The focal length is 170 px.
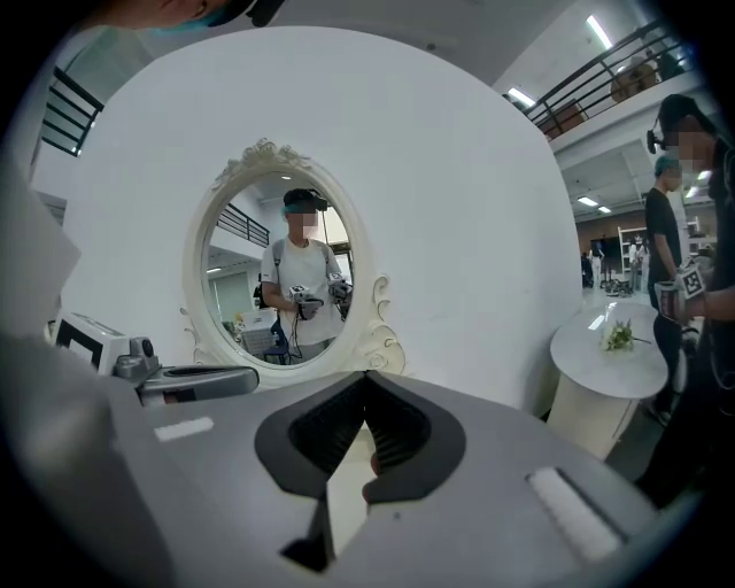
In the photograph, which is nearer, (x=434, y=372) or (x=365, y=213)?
(x=365, y=213)

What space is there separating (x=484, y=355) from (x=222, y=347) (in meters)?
0.88

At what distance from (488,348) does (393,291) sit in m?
0.46

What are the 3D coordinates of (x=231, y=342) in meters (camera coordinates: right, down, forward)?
(-0.405, 0.162, 0.432)

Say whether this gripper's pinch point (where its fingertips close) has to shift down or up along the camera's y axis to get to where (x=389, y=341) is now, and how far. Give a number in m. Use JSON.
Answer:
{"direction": "down", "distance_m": 0.092}

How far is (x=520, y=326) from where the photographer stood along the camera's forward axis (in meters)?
0.59

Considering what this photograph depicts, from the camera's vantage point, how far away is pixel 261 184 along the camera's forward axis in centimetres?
42.7

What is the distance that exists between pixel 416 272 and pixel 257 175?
1.806 feet

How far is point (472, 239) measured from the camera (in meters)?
0.53

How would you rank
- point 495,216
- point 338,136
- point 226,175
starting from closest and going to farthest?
1. point 226,175
2. point 338,136
3. point 495,216

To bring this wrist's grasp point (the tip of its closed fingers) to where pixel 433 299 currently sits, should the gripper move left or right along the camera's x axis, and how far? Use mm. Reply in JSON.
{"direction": "right", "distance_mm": 212}

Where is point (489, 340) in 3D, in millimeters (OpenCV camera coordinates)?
(465, 195, 561)

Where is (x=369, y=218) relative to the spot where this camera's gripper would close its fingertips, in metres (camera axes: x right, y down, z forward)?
(0.014, -0.246, 0.350)

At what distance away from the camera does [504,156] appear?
0.55 meters

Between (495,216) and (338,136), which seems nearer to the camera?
(338,136)

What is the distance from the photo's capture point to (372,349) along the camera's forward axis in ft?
1.50

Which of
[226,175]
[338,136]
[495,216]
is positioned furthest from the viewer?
[495,216]

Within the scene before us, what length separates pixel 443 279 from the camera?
20.15 inches

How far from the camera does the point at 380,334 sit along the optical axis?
0.46 m

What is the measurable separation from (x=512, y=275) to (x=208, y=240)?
42.30 inches

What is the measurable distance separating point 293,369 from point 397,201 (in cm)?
57.1

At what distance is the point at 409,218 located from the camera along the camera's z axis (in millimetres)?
480

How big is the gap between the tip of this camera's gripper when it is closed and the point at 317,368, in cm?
38.0

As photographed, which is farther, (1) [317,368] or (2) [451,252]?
(2) [451,252]

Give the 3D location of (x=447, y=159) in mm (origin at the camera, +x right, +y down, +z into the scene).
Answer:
(286, -460, 497)

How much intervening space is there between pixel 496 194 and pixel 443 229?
1.092 feet

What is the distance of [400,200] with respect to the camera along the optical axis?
1.547 feet
